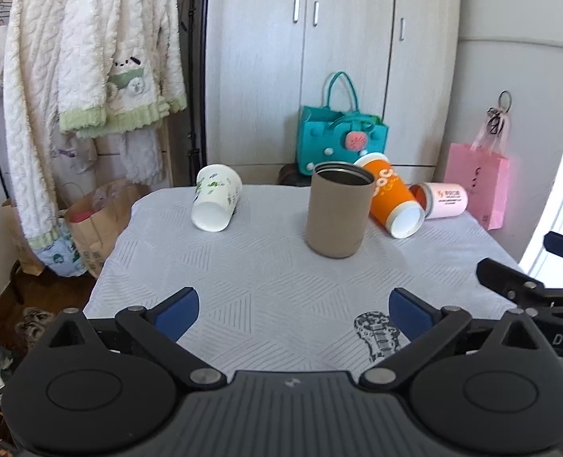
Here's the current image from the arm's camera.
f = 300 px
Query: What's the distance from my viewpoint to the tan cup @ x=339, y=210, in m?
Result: 0.33 m
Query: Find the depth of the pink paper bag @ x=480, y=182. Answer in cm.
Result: 90 cm
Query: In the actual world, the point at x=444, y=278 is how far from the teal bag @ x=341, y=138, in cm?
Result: 68 cm
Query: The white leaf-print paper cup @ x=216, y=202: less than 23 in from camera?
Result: yep
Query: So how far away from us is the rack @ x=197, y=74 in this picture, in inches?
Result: 35 in
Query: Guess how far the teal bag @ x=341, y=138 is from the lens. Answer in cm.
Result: 92 cm
